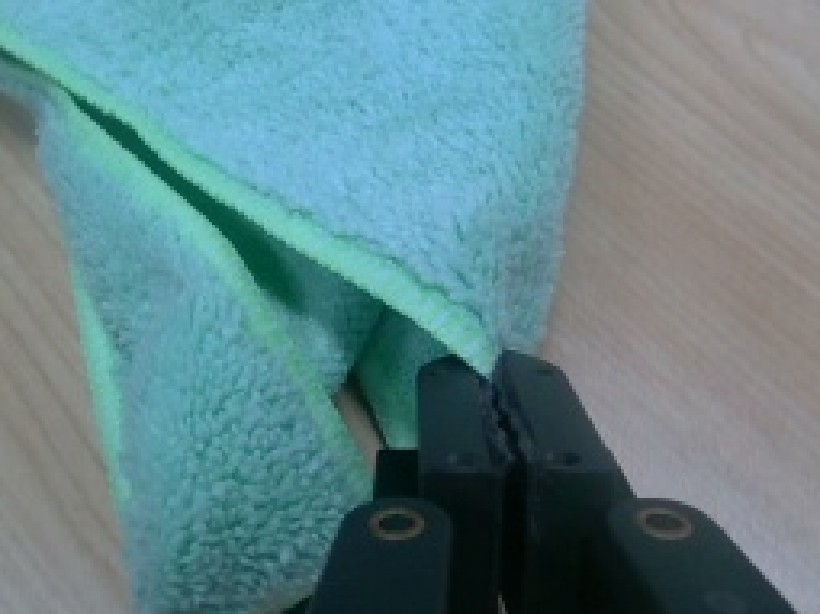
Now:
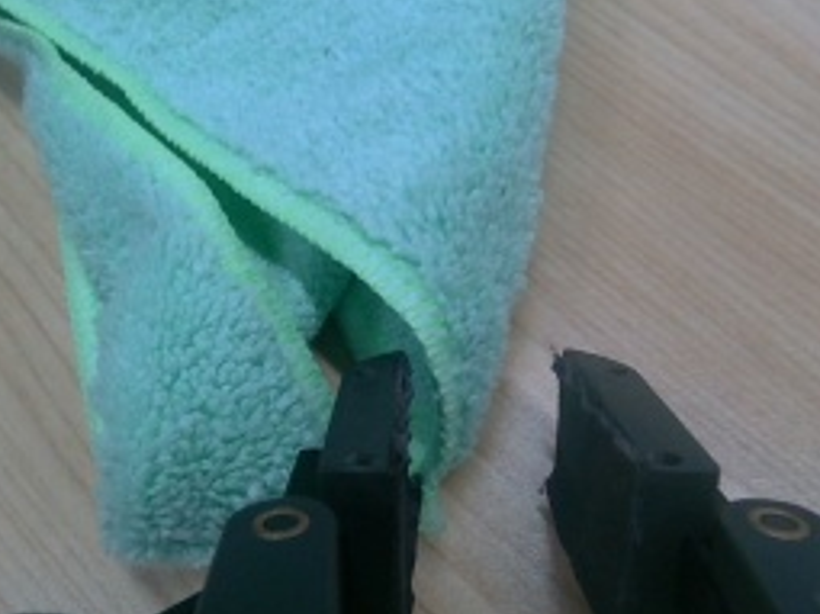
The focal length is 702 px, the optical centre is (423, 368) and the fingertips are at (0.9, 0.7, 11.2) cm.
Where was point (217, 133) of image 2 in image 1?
[241, 174]
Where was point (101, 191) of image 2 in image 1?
[122, 245]
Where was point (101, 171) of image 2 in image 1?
[122, 225]
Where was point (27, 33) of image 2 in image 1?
[39, 79]
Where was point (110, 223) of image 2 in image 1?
[133, 278]
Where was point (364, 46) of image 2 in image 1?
[393, 101]
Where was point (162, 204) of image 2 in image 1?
[188, 264]
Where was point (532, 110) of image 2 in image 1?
[565, 166]
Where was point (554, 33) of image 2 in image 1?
[579, 89]
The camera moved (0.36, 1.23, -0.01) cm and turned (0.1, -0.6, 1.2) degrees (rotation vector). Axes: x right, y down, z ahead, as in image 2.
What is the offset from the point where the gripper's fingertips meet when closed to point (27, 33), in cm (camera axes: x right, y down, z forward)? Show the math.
Match in image 1: (39, 79)
Lens distortion: small
Corrected for the turn = (39, 79) rotated by (-0.1, 0.6, -1.2) degrees = (43, 90)
Parallax in y = 90 - 33 = 57 px
Pixels from centre = 90 - 368 = -278 px
Depth = (focal length * move down - pixels from centre * move ahead) / parallax = (702 * 1.23 - (-278) * (-0.01)) / 57 = (863.46 - 2.78) / 57 = 860.68 / 57 = 15.1 cm
Right of the camera = (x - centre x) * depth / focal length = (27 - 423) * 15.1 / 702 = -8.5 cm
Down from the camera = (y - centre y) * depth / focal length = (33 - 368) * 15.1 / 702 = -7.2 cm
From the fingertips = (right, down, depth) - fingertips = (-8.5, -7.2, 15.1) - (0.9, 0.7, 11.2) = (-9.4, -7.9, 3.9) cm
Is that point where the fingertips would close? no
